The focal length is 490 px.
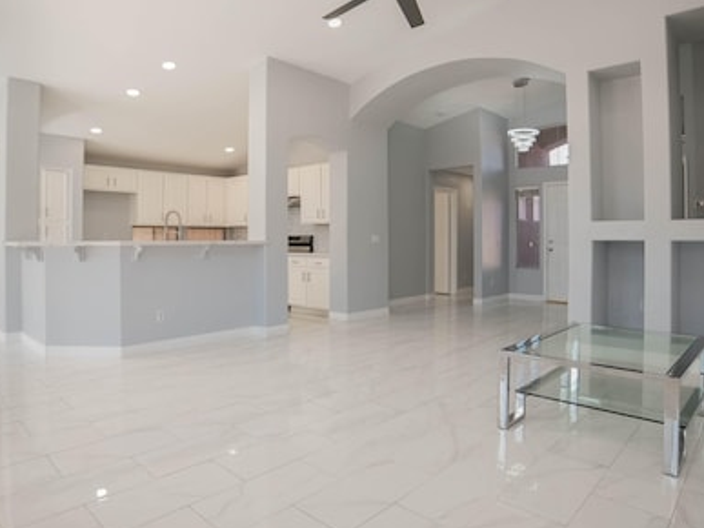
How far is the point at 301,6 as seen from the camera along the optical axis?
4.45m

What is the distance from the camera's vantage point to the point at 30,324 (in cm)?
500

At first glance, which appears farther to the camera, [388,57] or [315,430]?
[388,57]

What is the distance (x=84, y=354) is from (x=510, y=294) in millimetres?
7089

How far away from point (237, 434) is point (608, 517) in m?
1.81

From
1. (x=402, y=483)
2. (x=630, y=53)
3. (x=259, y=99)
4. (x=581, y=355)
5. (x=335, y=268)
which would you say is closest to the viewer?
(x=402, y=483)

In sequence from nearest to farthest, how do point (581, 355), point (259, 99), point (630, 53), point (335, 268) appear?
1. point (581, 355)
2. point (630, 53)
3. point (259, 99)
4. point (335, 268)

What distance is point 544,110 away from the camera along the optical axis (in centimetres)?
842

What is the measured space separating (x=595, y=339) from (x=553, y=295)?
5.71m

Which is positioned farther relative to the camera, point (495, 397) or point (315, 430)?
point (495, 397)

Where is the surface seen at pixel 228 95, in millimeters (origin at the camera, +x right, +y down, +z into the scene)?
(-1694, -2303, 6444)

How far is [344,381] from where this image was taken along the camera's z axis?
3.82 meters

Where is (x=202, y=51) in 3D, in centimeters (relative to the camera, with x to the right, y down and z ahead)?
(-161, -229, 504)

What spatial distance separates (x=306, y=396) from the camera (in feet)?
11.3

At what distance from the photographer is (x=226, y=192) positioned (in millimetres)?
9535

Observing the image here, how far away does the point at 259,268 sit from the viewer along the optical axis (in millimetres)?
5560

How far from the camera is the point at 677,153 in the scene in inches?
171

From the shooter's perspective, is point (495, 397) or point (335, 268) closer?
point (495, 397)

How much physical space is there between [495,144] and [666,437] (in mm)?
6966

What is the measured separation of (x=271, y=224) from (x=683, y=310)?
4149mm

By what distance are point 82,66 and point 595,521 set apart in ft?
19.2

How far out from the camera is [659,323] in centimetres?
419

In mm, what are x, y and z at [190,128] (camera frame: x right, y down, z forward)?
(-2609, -2189, 7614)
